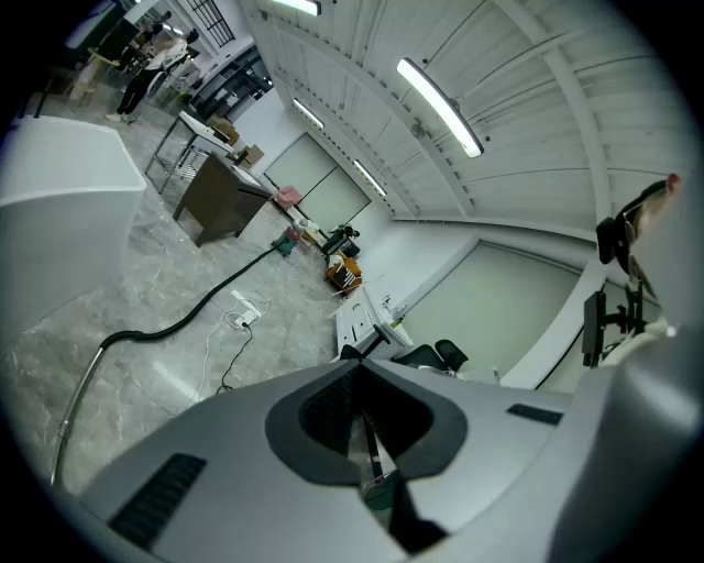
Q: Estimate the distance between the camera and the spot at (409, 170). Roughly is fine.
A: approx. 2.9 metres
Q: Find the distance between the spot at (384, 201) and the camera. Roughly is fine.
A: approx. 5.4 metres
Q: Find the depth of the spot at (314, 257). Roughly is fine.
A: approx. 4.3 metres
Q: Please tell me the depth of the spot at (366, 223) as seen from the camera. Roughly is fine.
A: approx. 5.6 metres
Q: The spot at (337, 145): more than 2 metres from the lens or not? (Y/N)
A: Y
